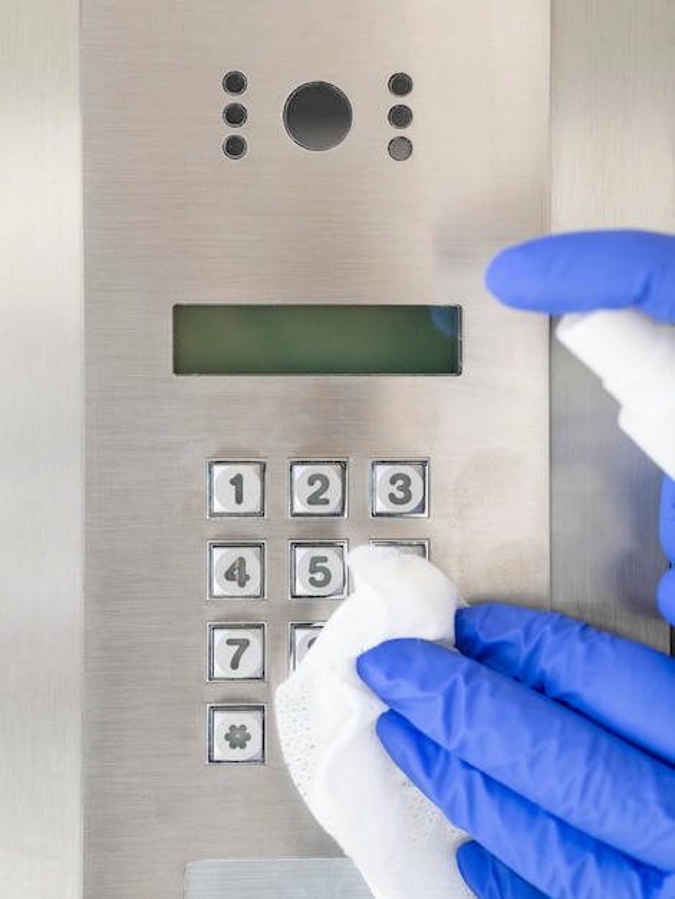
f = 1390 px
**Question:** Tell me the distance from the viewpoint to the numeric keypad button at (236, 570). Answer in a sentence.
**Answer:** That's 0.319 m.

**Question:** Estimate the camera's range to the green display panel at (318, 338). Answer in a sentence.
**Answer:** It's roughly 0.320 m from the lens.

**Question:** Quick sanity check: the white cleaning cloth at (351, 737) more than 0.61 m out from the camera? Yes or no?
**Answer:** no

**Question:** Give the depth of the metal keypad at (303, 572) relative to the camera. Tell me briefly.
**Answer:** Looks like 0.319 m.

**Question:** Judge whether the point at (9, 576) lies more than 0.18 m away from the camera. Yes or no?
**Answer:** yes

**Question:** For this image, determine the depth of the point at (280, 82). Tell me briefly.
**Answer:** Estimated at 0.317 m.

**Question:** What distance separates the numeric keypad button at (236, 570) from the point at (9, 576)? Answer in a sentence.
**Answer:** It comes to 0.053 m.

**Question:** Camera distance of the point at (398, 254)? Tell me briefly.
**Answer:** About 0.319 m from the camera.

